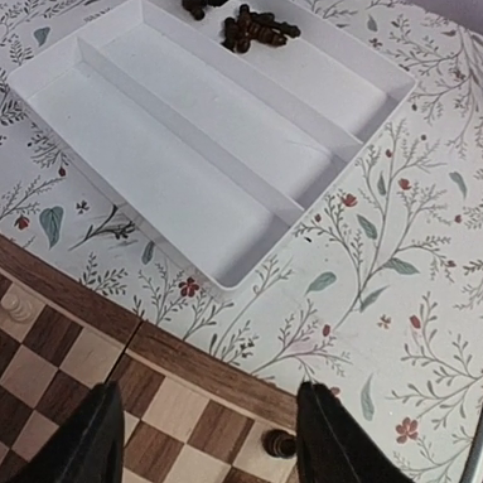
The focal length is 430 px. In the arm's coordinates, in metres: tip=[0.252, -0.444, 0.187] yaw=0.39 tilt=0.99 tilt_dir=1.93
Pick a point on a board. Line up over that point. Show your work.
Board: pixel (199, 416)
Going straight down, the gripper lands at: (197, 413)
Gap right in the picture ≈ 0.001 m
Gap up in the picture ≈ -0.002 m
Picture right, in the arm's axes = (cos(yaw), sin(yaw)) = (cos(0.39), sin(0.39)) = (0.925, 0.380)
Picture up, in the arm's axes = (-sin(yaw), cos(yaw)) = (-0.380, 0.925)
Move = gap right · picture right + gap up · picture up = 0.001 · (0.925, 0.380) + (-0.002) · (-0.380, 0.925) = (0.002, -0.001) m
New position = tip + move = (0.252, -0.444) + (0.002, -0.001) = (0.254, -0.445) m
Length of the move = √(0.002² + (-0.001)²) = 0.002 m
Lined up to begin with (within 0.02 m)? 0.002 < 0.02, so yes
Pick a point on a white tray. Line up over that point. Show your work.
White tray: pixel (213, 143)
Going straight down, the gripper lands at: (197, 413)
Gap right in the picture ≈ 0.010 m
Gap up in the picture ≈ 0.190 m
Picture right, in the arm's axes = (cos(yaw), sin(yaw)) = (cos(0.39), sin(0.39)) = (0.925, 0.380)
Picture up, in the arm's axes = (-sin(yaw), cos(yaw)) = (-0.380, 0.925)
Move = gap right · picture right + gap up · picture up = 0.010 · (0.925, 0.380) + 0.190 · (-0.380, 0.925) = (-0.063, 0.180) m
New position = tip + move = (0.252, -0.444) + (-0.063, 0.180) = (0.189, -0.264) m
Length of the move = √((-0.063)² + 0.180²) = 0.191 m
Lined up to begin with (within 0.02 m)? 0.191 ≥ 0.02, so no
